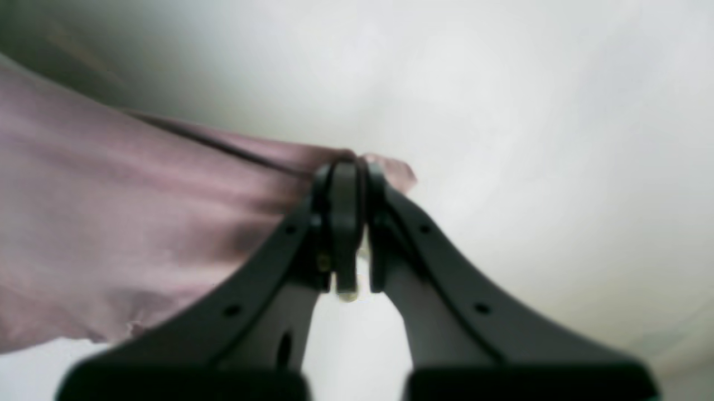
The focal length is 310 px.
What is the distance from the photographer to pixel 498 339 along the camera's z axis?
0.051 metres

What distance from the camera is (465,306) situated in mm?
59

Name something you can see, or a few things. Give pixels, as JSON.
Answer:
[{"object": "t-shirt", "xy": [112, 223]}]

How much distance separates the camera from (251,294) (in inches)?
2.47

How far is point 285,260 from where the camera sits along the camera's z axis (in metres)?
0.073

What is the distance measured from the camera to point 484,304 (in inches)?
2.34
